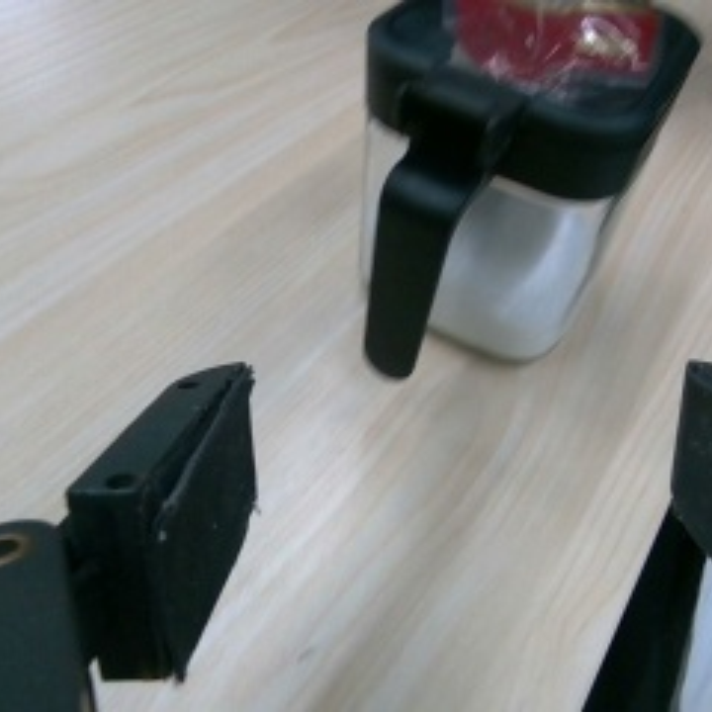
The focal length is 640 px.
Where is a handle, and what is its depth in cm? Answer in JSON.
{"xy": [455, 111], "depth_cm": 13.6}
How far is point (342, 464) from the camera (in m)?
0.183
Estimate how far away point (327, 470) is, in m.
0.181
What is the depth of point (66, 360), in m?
0.194
